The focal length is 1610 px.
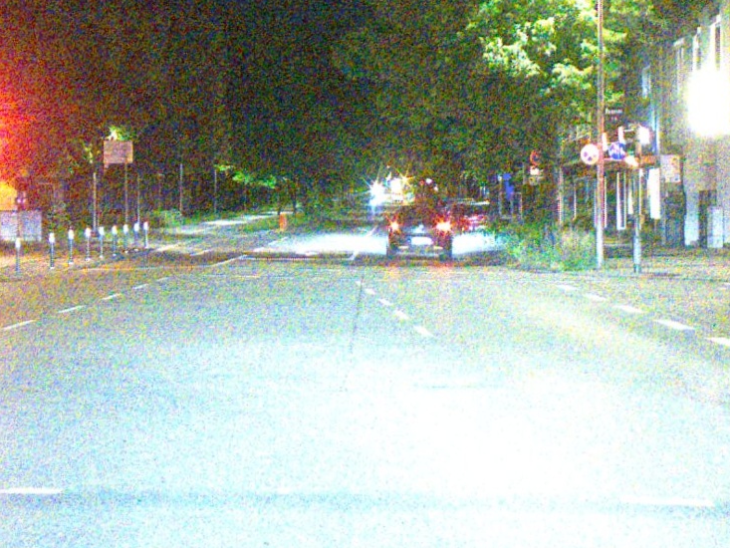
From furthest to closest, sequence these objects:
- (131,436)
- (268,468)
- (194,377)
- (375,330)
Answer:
(375,330) → (194,377) → (131,436) → (268,468)

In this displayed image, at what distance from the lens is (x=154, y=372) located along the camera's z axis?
46.9ft

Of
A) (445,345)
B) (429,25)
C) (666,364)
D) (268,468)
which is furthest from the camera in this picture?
(429,25)

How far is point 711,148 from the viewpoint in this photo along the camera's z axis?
51.3 m

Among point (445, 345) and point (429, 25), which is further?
point (429, 25)

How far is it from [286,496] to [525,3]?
34.7m

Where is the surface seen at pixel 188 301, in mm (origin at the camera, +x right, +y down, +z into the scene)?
(-2669, 398, 24445)

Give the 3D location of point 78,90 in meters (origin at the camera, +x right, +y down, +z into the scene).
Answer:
(-10.56, -6.46, 59.01)

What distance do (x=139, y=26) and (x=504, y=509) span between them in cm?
5439

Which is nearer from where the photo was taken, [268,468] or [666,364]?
[268,468]

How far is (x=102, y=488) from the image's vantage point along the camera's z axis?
8.49m

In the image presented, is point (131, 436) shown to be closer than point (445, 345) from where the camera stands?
Yes

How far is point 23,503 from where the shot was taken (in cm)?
809

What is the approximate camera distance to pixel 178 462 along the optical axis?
940cm

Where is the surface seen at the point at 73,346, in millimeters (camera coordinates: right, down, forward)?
(-2999, 705, 16614)

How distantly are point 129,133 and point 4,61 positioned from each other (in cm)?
525

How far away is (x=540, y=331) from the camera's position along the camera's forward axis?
19756mm

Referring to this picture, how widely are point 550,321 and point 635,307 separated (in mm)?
2990

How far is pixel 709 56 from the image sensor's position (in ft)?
146

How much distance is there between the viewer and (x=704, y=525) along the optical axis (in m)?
7.77

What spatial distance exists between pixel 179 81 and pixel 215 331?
50932mm

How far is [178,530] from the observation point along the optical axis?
24.5 feet

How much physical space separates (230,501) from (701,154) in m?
45.0
